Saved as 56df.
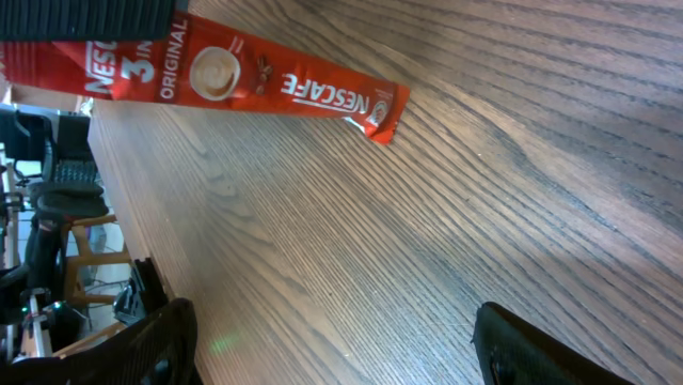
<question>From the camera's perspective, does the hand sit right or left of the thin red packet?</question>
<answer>right</answer>
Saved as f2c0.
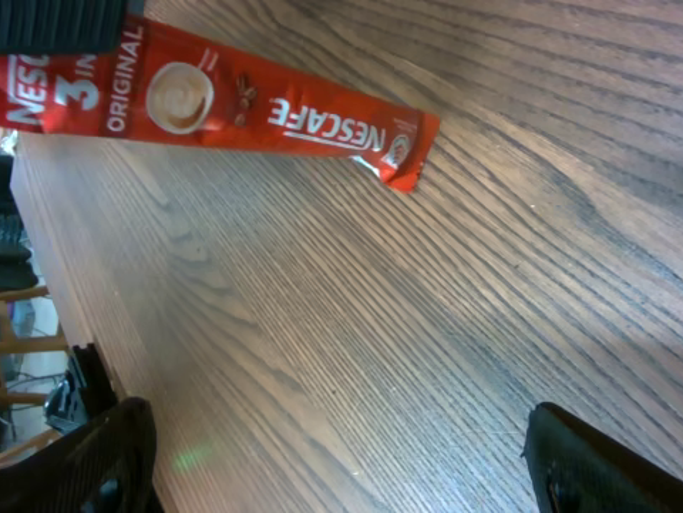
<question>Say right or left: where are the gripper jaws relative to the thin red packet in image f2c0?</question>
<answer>right</answer>
